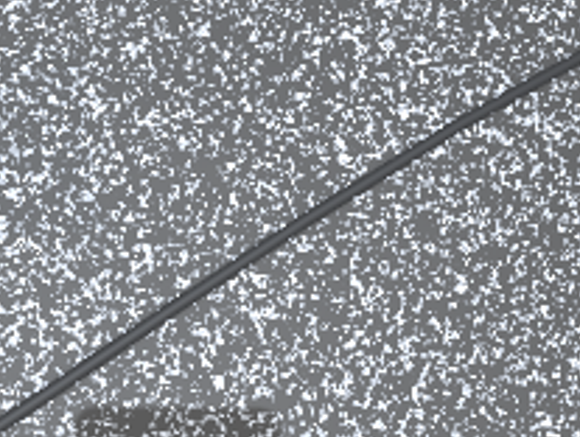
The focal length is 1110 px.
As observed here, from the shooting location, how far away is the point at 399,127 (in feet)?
1.344

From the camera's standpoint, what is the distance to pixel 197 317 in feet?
1.244

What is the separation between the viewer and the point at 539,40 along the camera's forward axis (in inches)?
16.89

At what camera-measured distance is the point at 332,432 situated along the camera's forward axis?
1.245 ft

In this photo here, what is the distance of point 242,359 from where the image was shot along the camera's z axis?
379 mm

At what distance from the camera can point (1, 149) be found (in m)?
0.378
